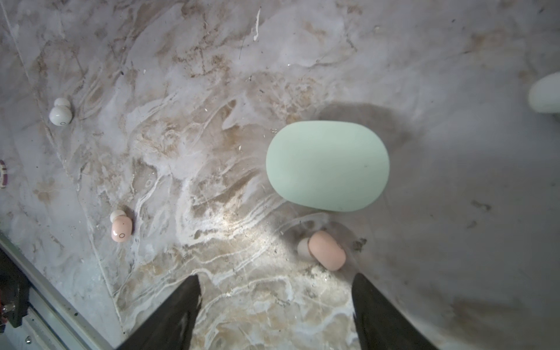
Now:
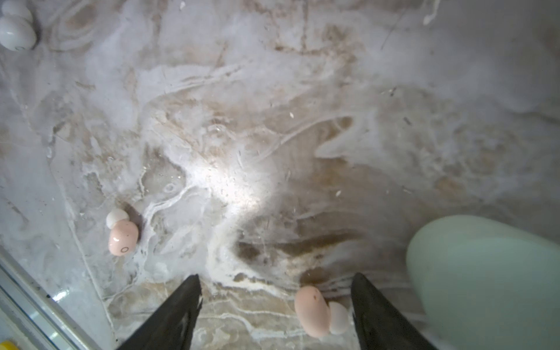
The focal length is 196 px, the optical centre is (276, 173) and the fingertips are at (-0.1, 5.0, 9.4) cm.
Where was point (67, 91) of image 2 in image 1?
[88, 141]
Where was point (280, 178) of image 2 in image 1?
[208, 150]
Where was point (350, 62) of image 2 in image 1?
[227, 71]
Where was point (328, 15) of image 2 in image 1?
[212, 51]
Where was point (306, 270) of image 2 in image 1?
[235, 210]
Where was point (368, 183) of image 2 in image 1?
[253, 134]
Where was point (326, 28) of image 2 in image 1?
[212, 58]
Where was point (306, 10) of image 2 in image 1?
[201, 53]
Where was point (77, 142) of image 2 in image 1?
[94, 173]
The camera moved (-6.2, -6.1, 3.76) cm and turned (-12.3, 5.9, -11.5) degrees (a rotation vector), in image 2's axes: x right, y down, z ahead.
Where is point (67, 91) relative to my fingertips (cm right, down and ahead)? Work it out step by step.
Match in image 1: (88, 141)
Lens distortion: small
Corrected for the turn = (88, 141) rotated by (12.3, -5.9, 11.5) degrees = (42, 40)
Disparity in y = 40 - 91 = -51 px
Pixels from centre = 40 - 173 = -133 px
Depth = (focal length * move down - pixels from centre * move ahead) / disparity = (196 * (-6.1) - (-133) * 3.76) / (-51) = (-1195.6 - (-500.08)) / (-51) = -695.52 / (-51) = 13.6 cm
Right of the camera ~ -14.5 cm
Down from the camera ~ -5.4 cm
From the fingertips = (right, down, depth) - fingertips = (-14.5, -5.4, 13.6) - (-0.1, 5.0, 9.4) = (-14.4, -10.4, 4.2) cm
Is that point where the fingertips would close? no
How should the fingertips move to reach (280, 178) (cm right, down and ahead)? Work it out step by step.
Match in image 1: (208, 150)
Lens distortion: small
Corrected for the turn = (208, 150) rotated by (12.3, -5.9, 11.5) degrees = (191, 87)
Disparity in y = 87 - 178 = -91 px
Pixels from centre = 87 - 173 = -86 px
Depth = (focal length * move down - pixels from centre * move ahead) / disparity = (196 * (-6.1) - (-86) * 3.76) / (-91) = (-1195.6 - (-323.36)) / (-91) = -872.24 / (-91) = 9.6 cm
Right of the camera = (x - centre x) * depth / focal length = (280 - 276) * 9.6 / 196 = 0.2 cm
Down from the camera = (y - centre y) * depth / focal length = (178 - 173) * 9.6 / 196 = 0.2 cm
From the fingertips = (right, down, depth) - fingertips = (0.2, 0.2, 9.6) - (-0.1, 5.0, 9.4) = (0.3, -4.8, 0.2) cm
Is that point where the fingertips would close? no
